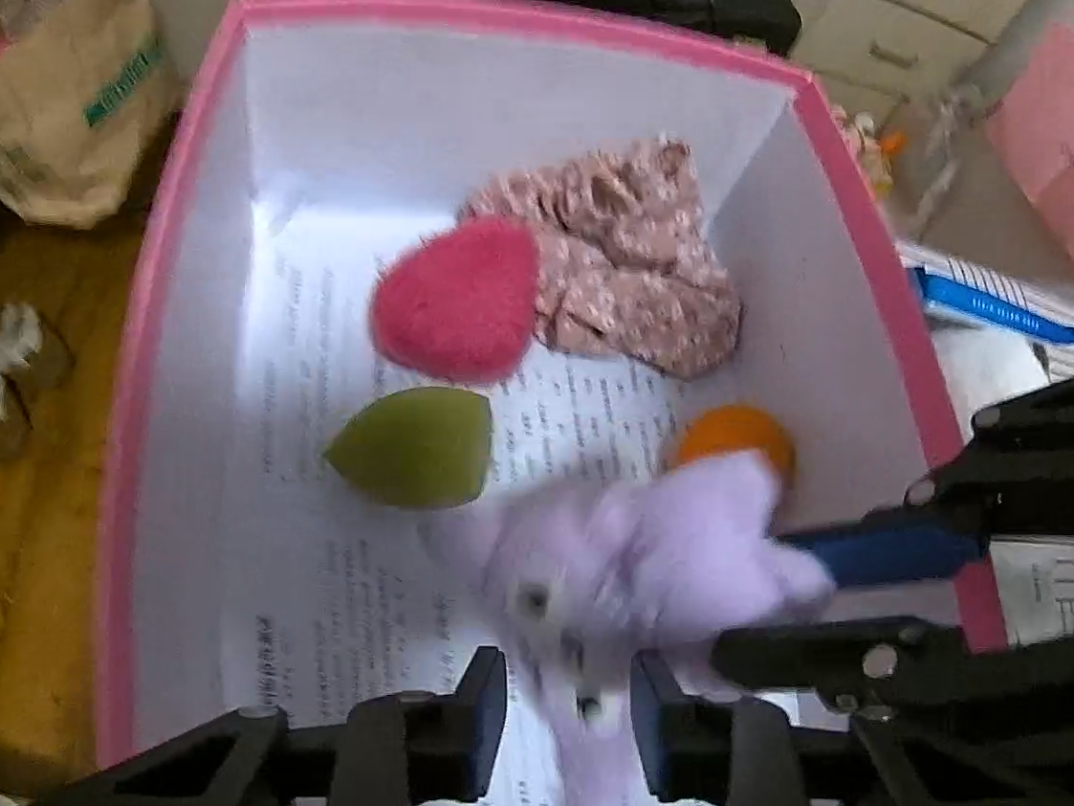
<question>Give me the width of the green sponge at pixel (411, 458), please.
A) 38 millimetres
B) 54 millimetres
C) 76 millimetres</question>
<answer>A</answer>
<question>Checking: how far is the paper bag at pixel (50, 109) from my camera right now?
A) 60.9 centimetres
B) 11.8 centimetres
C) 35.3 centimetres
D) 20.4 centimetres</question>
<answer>A</answer>
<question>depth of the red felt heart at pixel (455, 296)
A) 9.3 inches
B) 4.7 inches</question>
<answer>A</answer>
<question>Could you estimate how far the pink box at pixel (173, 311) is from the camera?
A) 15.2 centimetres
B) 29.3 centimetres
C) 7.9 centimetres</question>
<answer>A</answer>
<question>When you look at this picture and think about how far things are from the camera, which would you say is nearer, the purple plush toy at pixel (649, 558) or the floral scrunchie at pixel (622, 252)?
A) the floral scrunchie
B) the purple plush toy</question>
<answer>B</answer>
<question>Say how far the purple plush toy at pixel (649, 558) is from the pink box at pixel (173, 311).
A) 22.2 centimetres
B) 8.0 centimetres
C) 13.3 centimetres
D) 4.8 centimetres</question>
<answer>C</answer>
